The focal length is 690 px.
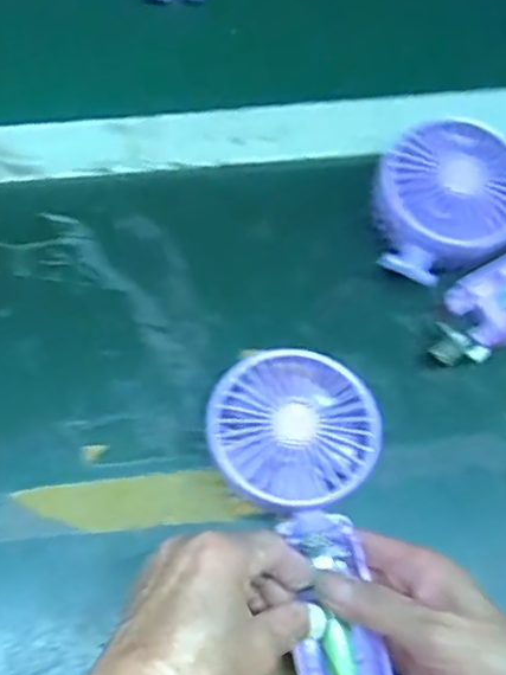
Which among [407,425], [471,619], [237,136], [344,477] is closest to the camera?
[471,619]

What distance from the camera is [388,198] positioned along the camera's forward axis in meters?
0.44

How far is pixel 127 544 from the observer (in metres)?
0.37

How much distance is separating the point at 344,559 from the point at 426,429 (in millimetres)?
108

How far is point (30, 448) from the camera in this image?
0.38m

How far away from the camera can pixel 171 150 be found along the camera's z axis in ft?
1.54

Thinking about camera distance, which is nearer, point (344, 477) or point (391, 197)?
point (344, 477)

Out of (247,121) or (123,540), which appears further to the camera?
(247,121)

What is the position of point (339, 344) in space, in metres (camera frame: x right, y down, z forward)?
(0.052, 0.006, 0.438)

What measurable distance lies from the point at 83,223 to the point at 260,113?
14.1 cm

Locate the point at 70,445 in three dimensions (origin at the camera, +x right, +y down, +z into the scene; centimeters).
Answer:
(-10.5, 6.2, 38.5)

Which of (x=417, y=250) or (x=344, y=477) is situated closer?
(x=344, y=477)

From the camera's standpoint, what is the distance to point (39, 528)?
0.36 metres

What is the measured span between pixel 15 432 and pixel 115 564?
0.10 meters

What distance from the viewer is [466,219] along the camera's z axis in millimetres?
443

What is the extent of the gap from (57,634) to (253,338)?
20.7 centimetres

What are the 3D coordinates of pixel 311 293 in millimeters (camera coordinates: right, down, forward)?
(35, -25, 450)

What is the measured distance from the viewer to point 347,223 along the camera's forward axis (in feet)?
1.52

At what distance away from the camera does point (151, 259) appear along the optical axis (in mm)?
444

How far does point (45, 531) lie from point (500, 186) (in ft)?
1.09

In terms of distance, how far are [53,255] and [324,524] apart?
0.762 ft

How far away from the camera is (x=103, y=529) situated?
1.208ft

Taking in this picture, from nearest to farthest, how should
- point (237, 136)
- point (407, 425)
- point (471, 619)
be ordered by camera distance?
point (471, 619)
point (407, 425)
point (237, 136)
